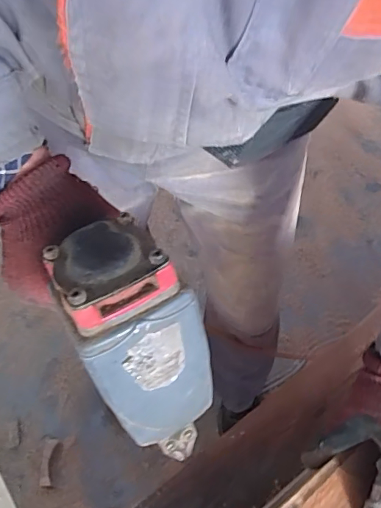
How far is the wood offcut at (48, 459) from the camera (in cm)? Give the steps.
Opposite edges: (52, 438), (44, 488)
True size ≈ 12.2 cm
Size in pixels = √((52 − 44)² + (488 − 438)²) = 51 px
Focal length ≈ 490 px
Distance from the camera = focal length × true size / size in pixels = 490 × 12.2 / 51 = 117.2 cm
